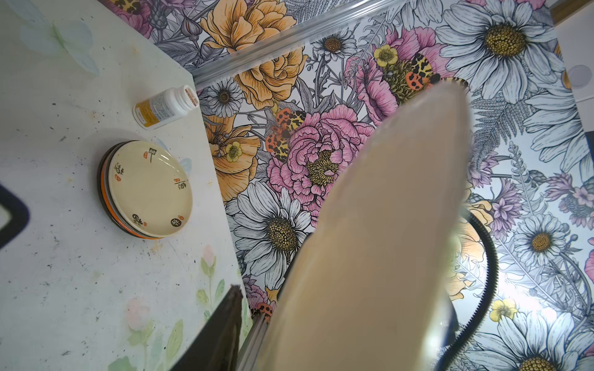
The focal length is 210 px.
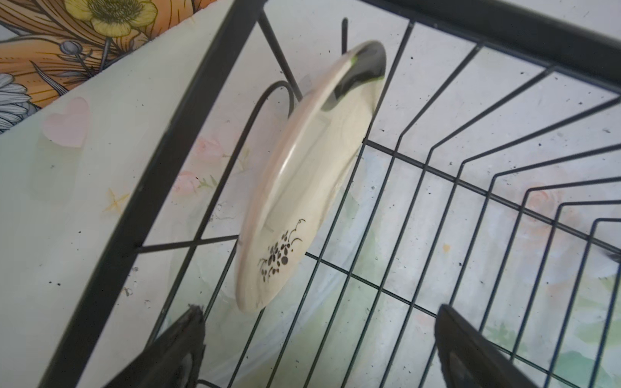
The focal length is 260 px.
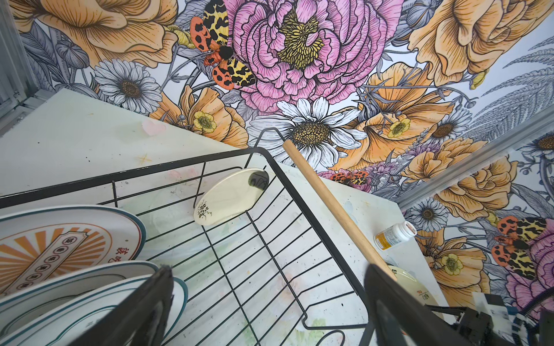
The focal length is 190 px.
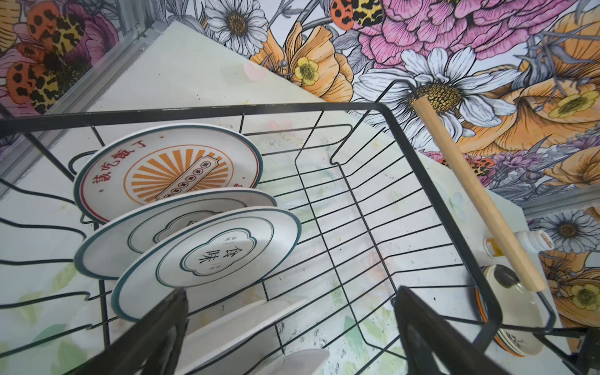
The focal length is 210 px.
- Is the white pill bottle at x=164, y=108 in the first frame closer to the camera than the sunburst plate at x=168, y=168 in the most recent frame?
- No
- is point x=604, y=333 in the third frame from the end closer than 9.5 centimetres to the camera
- No
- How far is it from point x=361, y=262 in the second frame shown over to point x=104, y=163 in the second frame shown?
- Approx. 26.3 centimetres
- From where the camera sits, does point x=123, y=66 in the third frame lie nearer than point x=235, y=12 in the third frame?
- No
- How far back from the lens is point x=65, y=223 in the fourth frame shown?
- Approx. 25.5 centimetres
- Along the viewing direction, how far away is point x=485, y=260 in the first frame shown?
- Approx. 55.5 centimetres
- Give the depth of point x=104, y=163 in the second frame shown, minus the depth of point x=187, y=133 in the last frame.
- 6.8 centimetres
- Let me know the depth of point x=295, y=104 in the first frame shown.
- Approx. 63.3 centimetres
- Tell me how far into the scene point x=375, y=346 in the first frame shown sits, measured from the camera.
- Approx. 6.5 centimetres
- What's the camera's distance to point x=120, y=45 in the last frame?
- Approx. 41.6 centimetres
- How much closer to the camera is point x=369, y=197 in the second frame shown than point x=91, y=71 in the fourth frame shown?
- 15.4 centimetres
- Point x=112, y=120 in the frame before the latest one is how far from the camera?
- Approx. 43.2 centimetres
